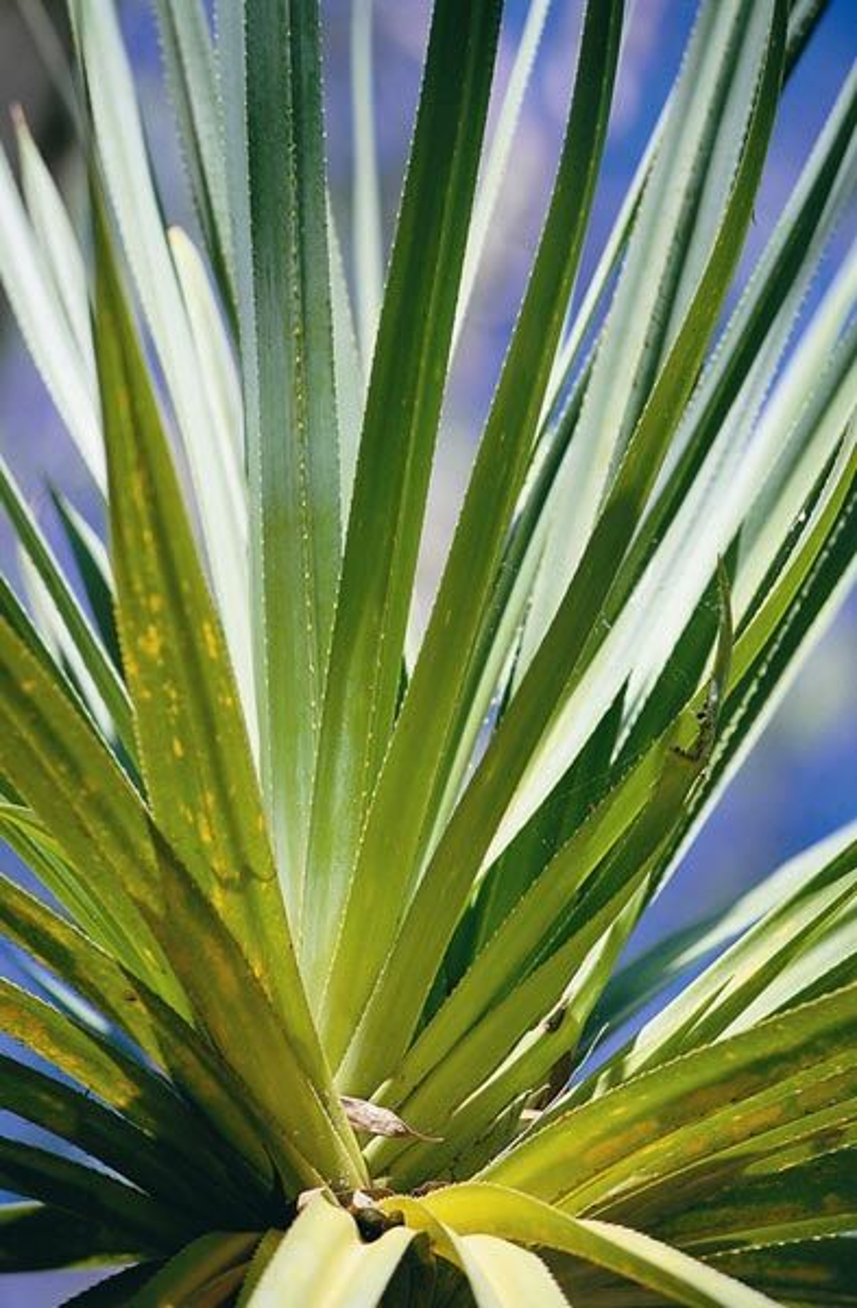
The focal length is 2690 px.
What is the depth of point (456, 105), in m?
1.492
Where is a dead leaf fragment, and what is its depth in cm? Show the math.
Pixel: (378, 1119)
Endpoints: (341, 1101), (439, 1139)
Size in the image = √((439 - 341)² + (1139 - 1101)²) = 105 px
Actual size ≈ 5.8 cm
Distance from the camera = focal length · actual size / size in the image = 2690 · 5.8 / 105 = 148.6 cm
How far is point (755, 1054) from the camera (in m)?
1.415
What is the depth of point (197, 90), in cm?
199.5
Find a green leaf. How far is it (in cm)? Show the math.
Pixel: (57, 243)
Endpoints: (16, 110), (92, 384)
Size in the image = √((92 - 16)² + (384 - 110)²) = 284 px
Actual size ≈ 22.3 cm
Distance from the camera = focal length · actual size / size in the image = 2690 · 22.3 / 284 = 211.2 cm
